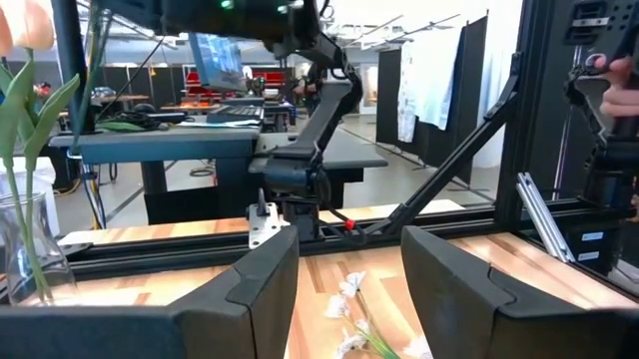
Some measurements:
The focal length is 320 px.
If I'm the end effector, what's the offset to the peach tulip at (x=36, y=39) from my fingertips?
left: 10.1 in; up: 3.0 in; forward: 8.1 in
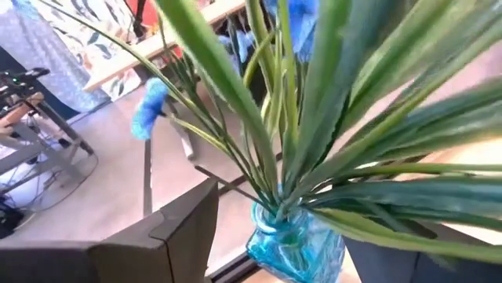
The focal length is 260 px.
If I'm the end effector, what's the offset to the blue vase from my fingertips?
right: 0.8 in; down: 2.9 in; forward: 1.8 in
